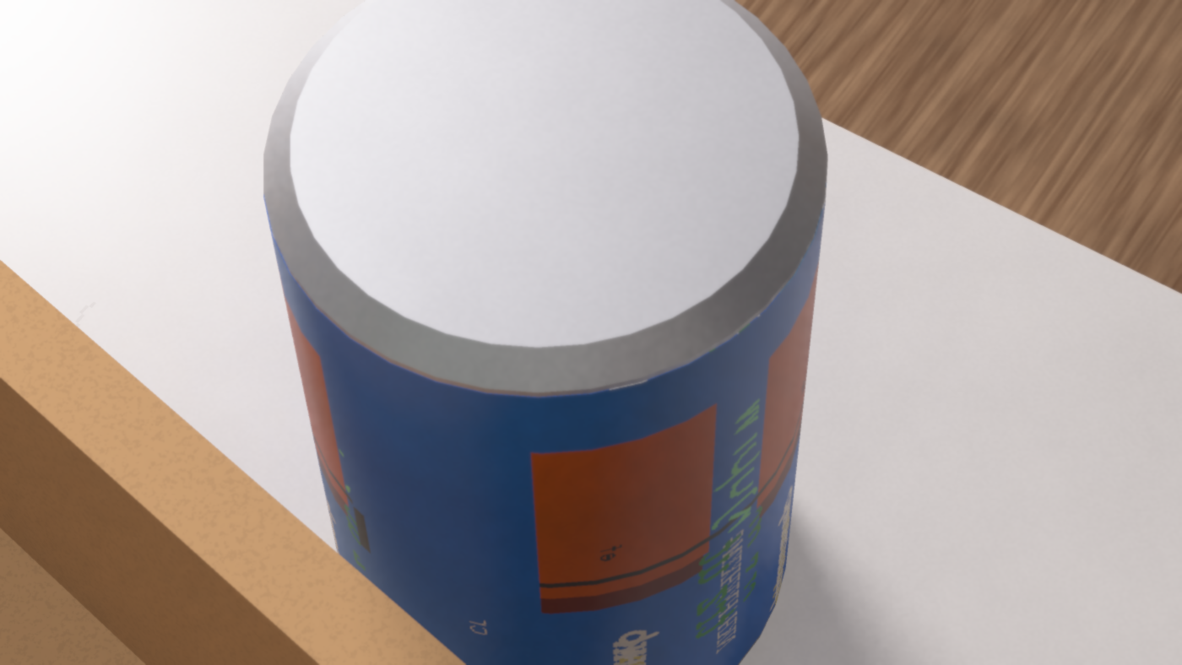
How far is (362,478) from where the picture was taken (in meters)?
0.338

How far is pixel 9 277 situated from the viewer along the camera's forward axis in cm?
34.9

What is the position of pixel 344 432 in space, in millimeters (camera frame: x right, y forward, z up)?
(-33, 332, -14)

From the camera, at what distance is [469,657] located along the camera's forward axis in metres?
0.365

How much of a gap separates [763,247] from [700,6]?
1.60 inches

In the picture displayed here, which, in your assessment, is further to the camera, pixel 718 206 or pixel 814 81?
pixel 814 81

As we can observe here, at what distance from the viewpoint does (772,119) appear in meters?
0.318

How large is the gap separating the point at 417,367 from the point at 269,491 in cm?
12.0

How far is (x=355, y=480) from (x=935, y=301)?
0.135 metres

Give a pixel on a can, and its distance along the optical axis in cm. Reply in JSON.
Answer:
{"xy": [555, 316], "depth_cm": 30.1}

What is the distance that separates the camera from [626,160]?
1.032 feet

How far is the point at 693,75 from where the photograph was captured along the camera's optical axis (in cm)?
32.2

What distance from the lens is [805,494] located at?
413 millimetres

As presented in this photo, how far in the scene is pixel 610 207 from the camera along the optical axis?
0.310 metres

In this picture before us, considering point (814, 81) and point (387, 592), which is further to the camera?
point (814, 81)

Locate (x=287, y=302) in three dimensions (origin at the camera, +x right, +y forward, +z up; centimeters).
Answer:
(-4.0, 32.5, 0.4)

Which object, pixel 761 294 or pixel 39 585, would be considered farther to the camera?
pixel 39 585

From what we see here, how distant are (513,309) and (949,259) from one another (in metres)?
0.157
